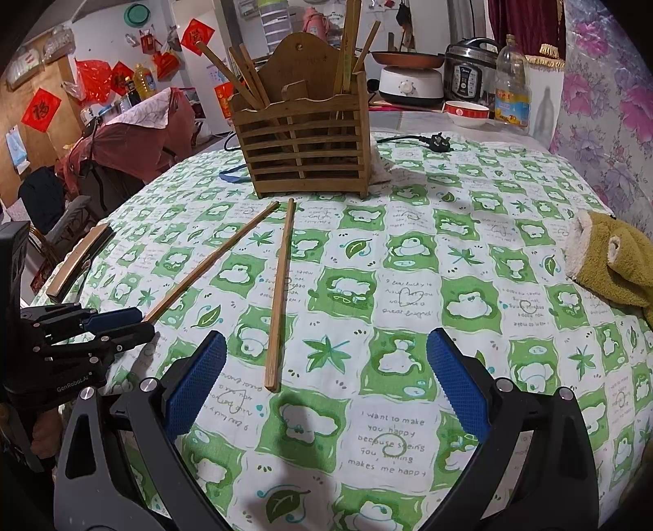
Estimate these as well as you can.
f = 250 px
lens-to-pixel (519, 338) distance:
4.9 in
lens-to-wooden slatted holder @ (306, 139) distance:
9.5 in
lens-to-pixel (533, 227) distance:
7.7 in
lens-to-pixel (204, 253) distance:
9.3 in
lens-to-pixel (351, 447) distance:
4.0 in
